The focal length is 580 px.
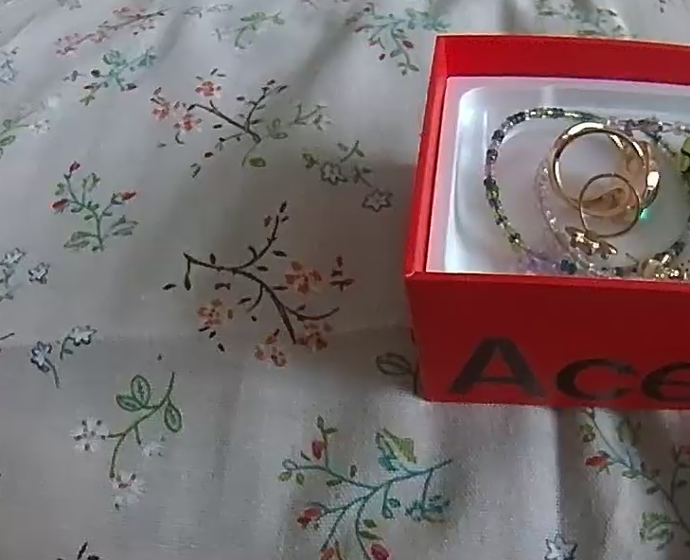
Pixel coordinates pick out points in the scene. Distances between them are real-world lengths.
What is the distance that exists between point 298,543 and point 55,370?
0.320 ft

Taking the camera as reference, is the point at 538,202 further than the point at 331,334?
No

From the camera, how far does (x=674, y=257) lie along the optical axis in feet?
0.534

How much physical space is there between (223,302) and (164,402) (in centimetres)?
3.6

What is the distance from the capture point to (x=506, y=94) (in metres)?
0.200

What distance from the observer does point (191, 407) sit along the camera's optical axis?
19.6 centimetres

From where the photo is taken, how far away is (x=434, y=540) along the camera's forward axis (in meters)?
0.166

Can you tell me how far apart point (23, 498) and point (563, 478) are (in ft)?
0.512

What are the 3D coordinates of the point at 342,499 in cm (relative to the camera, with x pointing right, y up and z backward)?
(-0.1, -5.7, -17.6)

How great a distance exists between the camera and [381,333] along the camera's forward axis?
20.5 cm

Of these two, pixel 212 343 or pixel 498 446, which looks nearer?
pixel 498 446

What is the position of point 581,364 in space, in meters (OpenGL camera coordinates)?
(0.058, -0.020, -0.164)

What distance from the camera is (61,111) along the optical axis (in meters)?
0.293

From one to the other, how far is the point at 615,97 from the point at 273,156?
0.120 metres

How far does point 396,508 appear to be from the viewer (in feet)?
0.568

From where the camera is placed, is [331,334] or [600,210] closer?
[600,210]

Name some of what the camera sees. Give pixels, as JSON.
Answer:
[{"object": "thin beaded strand", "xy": [492, 184]}]

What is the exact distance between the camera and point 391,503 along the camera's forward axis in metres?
0.174
